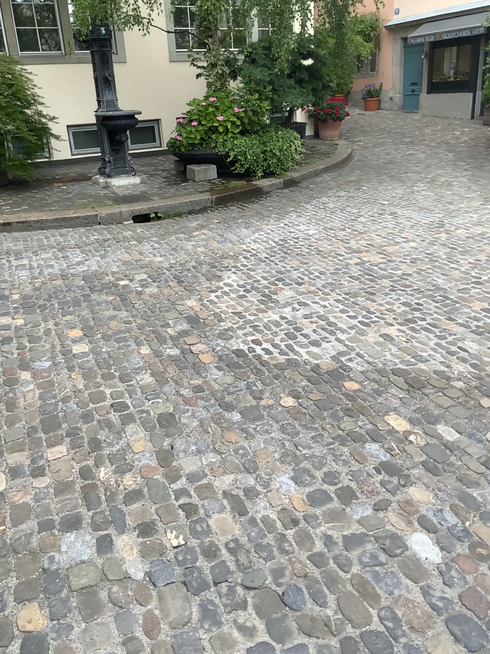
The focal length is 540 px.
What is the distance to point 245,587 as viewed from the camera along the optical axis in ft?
5.82

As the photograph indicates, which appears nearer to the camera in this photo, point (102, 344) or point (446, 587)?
point (446, 587)

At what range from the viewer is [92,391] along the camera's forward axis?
292 cm

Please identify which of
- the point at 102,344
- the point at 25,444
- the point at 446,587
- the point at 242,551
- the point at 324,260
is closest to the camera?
the point at 446,587

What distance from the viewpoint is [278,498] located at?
7.05ft

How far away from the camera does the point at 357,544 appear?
6.32 ft

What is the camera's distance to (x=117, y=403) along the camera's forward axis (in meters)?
2.81

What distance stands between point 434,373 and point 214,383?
122 cm

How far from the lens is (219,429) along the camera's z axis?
2.59 meters

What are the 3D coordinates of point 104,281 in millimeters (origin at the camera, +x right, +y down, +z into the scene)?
(-1172, -326, 4570)

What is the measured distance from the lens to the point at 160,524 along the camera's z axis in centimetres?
204

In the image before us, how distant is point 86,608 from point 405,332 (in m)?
2.51

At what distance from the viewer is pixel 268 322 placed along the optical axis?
3709 millimetres

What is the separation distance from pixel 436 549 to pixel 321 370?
51.9 inches

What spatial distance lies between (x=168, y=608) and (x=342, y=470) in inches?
36.3

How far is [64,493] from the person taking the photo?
218 cm

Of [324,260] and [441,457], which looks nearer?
[441,457]

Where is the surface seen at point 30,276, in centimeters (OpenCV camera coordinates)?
(-188, -39, 478)

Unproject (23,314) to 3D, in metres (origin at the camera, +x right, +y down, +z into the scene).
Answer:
(-1.60, -0.04, 3.94)

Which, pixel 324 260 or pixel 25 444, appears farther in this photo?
pixel 324 260

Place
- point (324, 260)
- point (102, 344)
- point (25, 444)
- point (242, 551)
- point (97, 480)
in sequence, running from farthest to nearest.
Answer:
point (324, 260)
point (102, 344)
point (25, 444)
point (97, 480)
point (242, 551)

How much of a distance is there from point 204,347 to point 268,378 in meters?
0.54

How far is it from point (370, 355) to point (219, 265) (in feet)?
6.57
